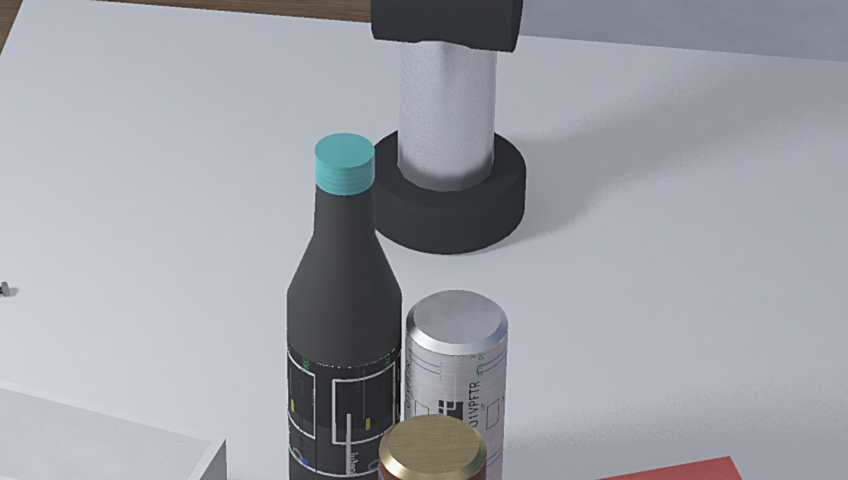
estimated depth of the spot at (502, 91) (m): 2.02
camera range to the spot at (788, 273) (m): 1.88
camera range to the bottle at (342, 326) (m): 1.60
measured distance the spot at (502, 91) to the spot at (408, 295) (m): 0.22
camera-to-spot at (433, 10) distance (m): 1.79
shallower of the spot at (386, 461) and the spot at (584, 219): spot at (386, 461)
